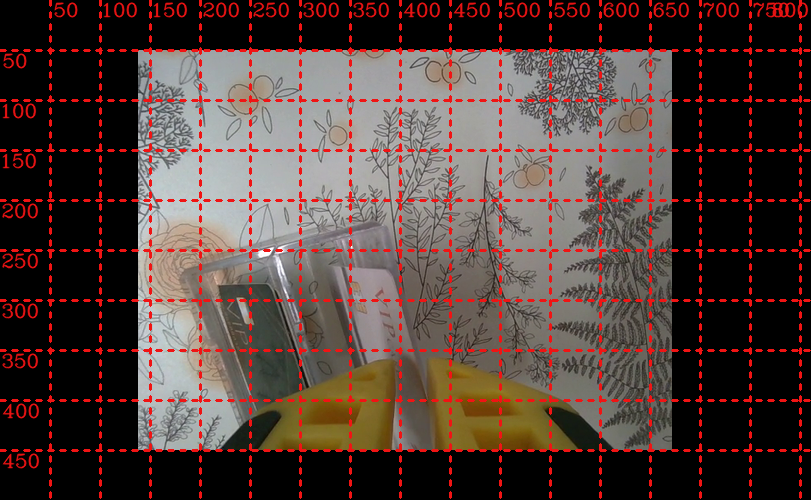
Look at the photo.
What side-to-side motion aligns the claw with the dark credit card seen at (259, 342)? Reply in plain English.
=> Just about 2.5 inches left.
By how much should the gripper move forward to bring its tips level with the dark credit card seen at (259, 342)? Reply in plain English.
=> 1.5 inches along the approach axis.
